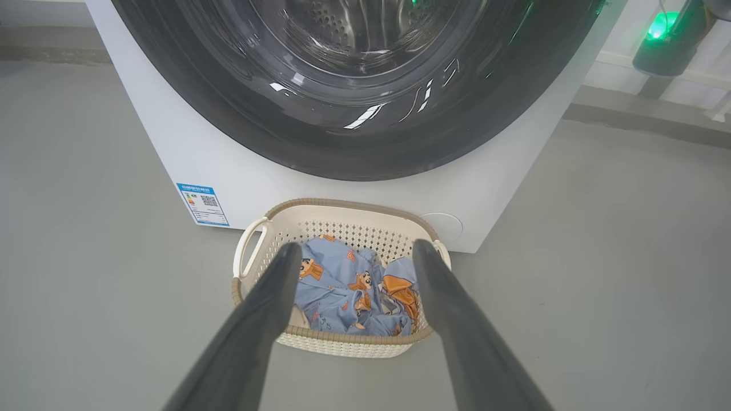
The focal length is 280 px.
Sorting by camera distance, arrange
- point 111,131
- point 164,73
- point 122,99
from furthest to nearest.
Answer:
point 122,99 > point 111,131 > point 164,73

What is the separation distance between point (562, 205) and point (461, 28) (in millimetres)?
622

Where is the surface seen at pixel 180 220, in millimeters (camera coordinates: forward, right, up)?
(585, -384, -43)

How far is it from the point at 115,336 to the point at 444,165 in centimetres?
56.5

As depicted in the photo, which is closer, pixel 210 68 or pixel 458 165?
pixel 210 68

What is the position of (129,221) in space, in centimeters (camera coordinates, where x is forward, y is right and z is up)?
(57.4, -48.6, -4.4)

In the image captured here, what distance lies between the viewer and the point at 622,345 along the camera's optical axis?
0.481m

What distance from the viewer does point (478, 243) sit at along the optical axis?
1.790ft

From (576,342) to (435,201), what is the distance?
34.7cm

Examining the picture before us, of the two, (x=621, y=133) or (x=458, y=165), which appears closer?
(x=458, y=165)

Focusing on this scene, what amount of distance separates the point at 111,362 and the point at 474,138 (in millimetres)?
590

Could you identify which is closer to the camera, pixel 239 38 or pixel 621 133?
pixel 239 38

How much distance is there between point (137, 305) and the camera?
0.458m

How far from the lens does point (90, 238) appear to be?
0.535 m

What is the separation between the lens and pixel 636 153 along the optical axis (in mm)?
958

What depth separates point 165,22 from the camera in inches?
11.04

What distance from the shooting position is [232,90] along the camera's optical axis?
1.083 ft

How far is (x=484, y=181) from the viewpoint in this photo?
1.428ft

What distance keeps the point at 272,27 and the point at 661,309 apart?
0.842m

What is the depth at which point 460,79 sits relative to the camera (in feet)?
1.009

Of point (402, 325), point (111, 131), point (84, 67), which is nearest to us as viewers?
point (402, 325)

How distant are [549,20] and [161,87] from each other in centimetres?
44.0

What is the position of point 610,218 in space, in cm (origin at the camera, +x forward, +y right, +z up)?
(71.0, 62.5, -4.8)
